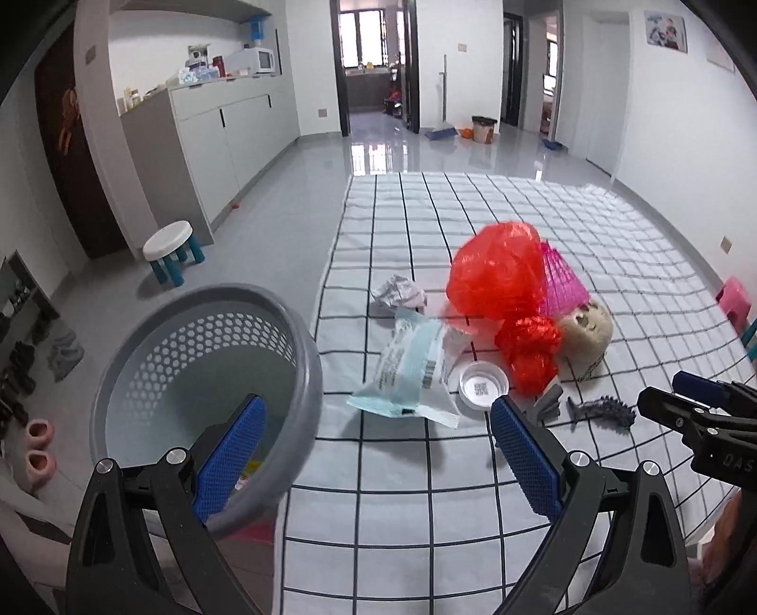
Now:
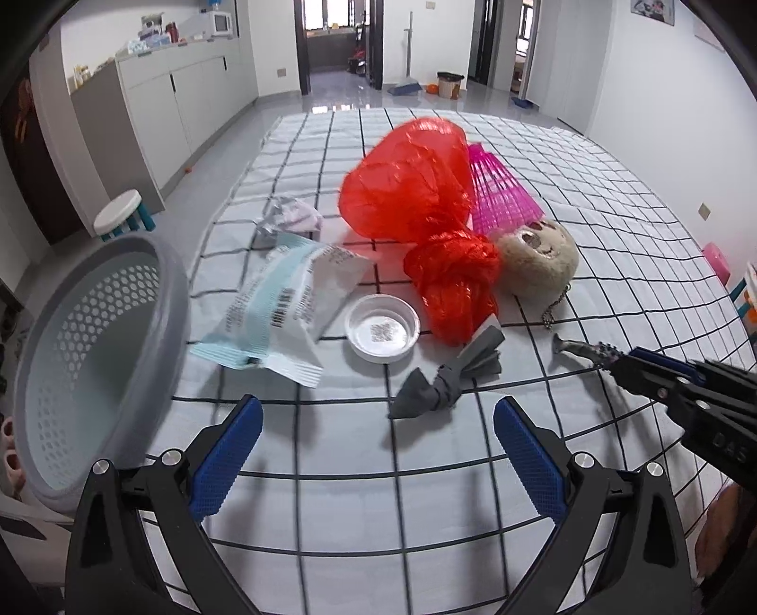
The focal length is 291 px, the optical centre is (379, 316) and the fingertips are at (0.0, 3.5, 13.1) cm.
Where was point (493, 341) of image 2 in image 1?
[556, 394]
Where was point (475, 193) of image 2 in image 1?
[545, 284]
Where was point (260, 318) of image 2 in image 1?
[412, 381]
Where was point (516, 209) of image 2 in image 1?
[572, 296]
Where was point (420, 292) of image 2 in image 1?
[509, 360]
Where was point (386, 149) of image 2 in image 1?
[481, 247]
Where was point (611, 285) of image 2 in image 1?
[636, 344]
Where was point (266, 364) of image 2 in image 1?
[420, 413]
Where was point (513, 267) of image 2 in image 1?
[568, 340]
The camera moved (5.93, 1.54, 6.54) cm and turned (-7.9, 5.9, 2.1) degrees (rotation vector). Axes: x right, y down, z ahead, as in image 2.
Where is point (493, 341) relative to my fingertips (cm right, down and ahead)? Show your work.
In image 1: (556, 394)
Lens distortion: too large to triangulate
Estimated depth ~ 14.7 cm
Right of the camera ~ 6.1 cm
Down from the camera ~ 1.3 cm
Offset = (right, down, depth) - fingertips = (6.1, 1.3, 14.7) - (0.0, 3.5, 13.1) = (6.1, -2.2, 1.6) cm
If I closed now, would that point be between the fingertips? no
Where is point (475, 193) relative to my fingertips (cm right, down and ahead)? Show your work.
In image 1: (545, 284)
Lens distortion: too large to triangulate
Estimated depth ~ 16.9 cm
Right of the camera ~ 6.2 cm
Down from the camera ~ -8.0 cm
Offset = (right, down, depth) - fingertips = (6.2, -8.0, 16.9) - (0.0, 3.5, 13.1) = (6.2, -11.5, 3.8) cm
If I closed now, would that point be between the fingertips? no
